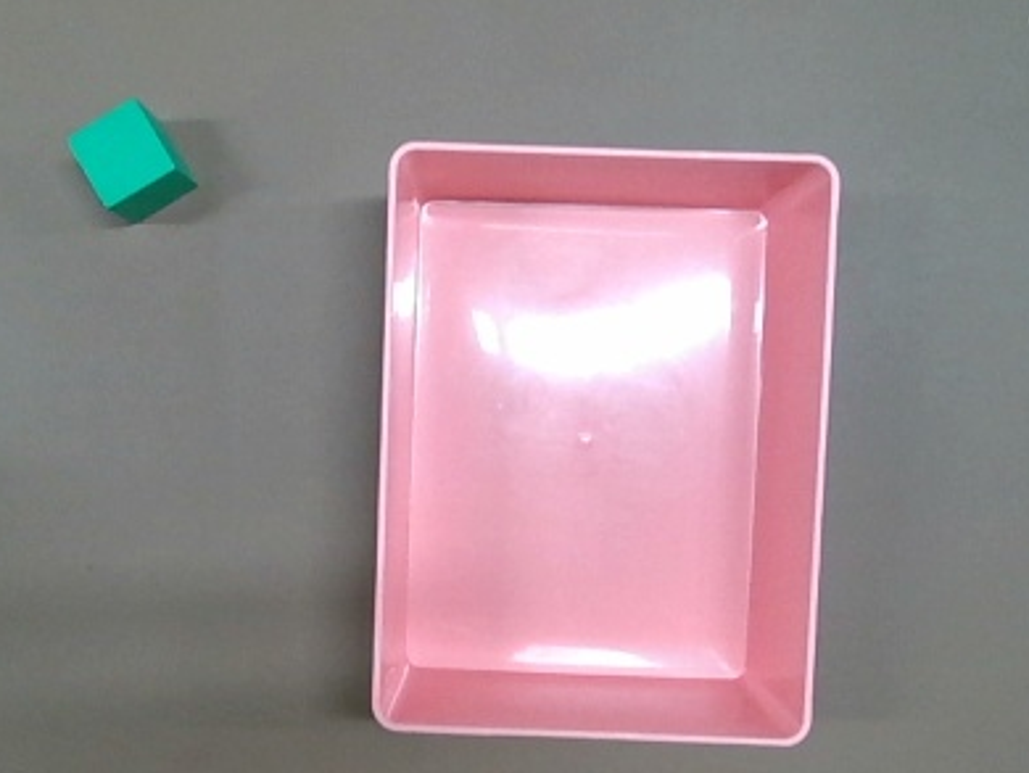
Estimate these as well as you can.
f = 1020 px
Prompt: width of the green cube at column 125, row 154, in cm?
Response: ~5.5 cm

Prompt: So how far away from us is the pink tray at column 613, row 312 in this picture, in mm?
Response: ~648 mm

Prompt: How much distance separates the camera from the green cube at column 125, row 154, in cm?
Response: ~60.1 cm

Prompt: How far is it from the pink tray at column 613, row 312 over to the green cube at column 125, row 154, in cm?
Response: ~31.1 cm

